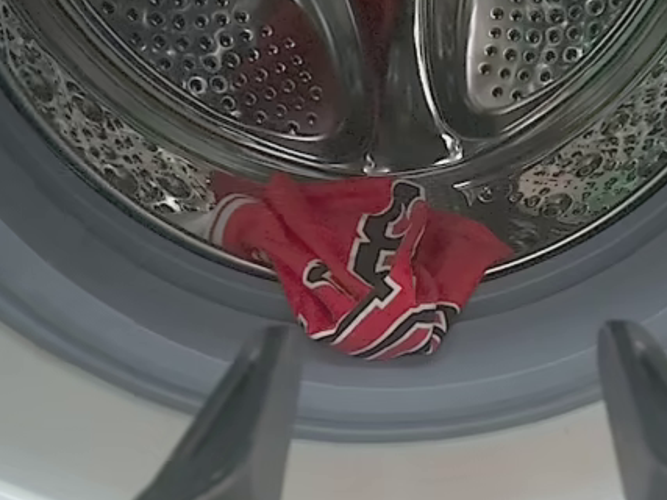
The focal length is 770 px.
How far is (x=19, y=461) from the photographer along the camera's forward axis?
0.921ft

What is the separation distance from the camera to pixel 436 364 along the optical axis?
0.911ft

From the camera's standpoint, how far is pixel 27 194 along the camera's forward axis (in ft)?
0.798

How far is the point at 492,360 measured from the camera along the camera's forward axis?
273 mm

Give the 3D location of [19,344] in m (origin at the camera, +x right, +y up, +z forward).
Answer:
(-0.096, -0.029, 0.252)

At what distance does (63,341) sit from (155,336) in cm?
2.7

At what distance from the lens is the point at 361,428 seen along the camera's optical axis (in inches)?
10.82

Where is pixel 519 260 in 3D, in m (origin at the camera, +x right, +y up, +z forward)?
(0.077, -0.005, 0.312)

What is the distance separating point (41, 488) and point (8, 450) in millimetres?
20

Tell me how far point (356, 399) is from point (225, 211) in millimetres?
119

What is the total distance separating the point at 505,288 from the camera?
30.3 cm

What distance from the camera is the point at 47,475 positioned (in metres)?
0.285

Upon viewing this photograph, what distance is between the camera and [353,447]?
283 mm

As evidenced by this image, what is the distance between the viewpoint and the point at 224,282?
30.5 centimetres

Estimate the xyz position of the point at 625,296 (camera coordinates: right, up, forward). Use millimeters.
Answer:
(103, -17, 264)
